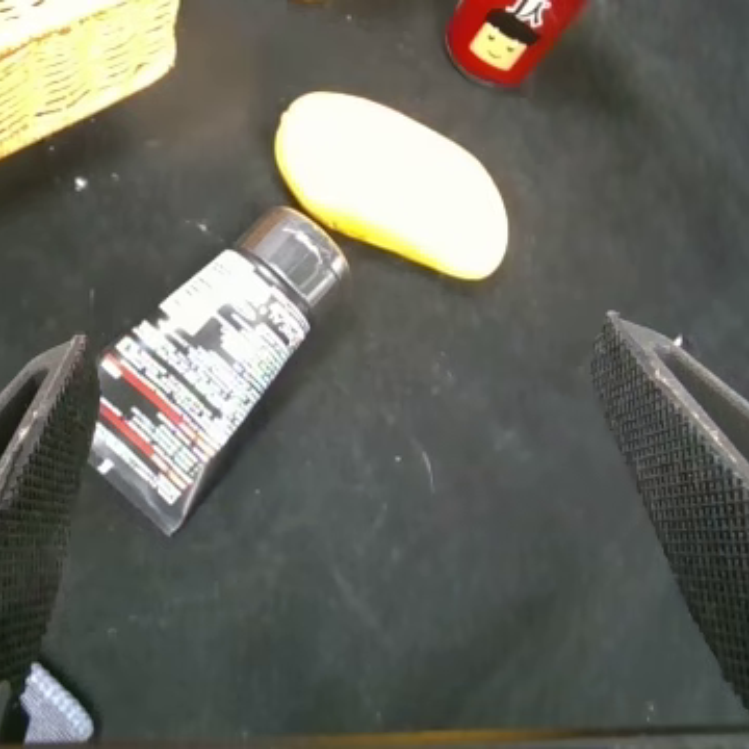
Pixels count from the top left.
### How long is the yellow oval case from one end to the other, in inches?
4.6 inches.

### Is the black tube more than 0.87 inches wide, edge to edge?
Yes.

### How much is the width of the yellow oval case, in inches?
2.4 inches.

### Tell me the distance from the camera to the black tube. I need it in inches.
10.3 inches.

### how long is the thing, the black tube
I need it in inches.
5.1 inches.

